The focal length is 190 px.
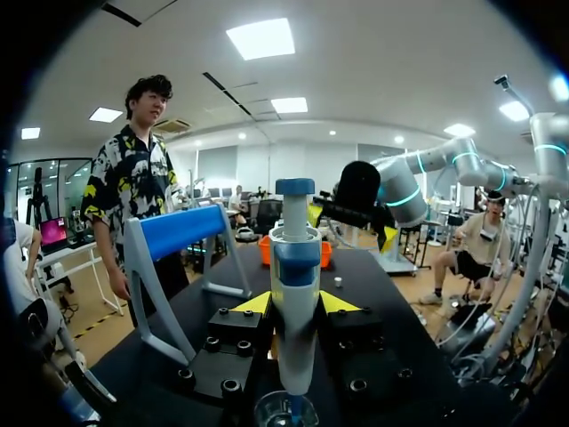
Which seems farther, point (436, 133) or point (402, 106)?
point (436, 133)

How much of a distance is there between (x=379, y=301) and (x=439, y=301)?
1627 millimetres

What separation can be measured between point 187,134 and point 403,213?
5.018 m

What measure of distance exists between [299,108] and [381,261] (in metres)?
2.968

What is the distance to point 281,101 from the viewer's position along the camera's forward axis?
2768mm

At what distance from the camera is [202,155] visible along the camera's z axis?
18.506 ft

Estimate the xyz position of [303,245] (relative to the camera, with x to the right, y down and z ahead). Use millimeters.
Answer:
(5, 12, 93)

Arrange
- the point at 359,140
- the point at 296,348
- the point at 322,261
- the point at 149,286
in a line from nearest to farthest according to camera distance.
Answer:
the point at 296,348, the point at 149,286, the point at 322,261, the point at 359,140

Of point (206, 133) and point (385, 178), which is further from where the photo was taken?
point (206, 133)

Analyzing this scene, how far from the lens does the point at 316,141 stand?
17.170ft

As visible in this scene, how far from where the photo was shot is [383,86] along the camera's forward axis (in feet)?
6.513

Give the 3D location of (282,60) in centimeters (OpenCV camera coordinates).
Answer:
(-13.2, -190.1, 161.7)

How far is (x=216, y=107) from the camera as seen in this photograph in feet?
9.142

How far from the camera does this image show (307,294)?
0.095m

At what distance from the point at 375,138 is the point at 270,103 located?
9.790 feet

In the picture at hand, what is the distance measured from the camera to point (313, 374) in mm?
251

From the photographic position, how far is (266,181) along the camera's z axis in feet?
18.308

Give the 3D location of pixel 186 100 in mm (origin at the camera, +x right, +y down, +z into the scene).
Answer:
(-1776, -2012, 2275)

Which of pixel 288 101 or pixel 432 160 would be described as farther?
pixel 288 101

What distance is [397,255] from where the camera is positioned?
2.453 metres

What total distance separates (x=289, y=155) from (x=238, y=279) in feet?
17.222

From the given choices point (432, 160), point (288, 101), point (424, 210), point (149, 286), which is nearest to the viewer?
point (149, 286)

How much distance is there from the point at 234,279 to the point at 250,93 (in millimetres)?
2944
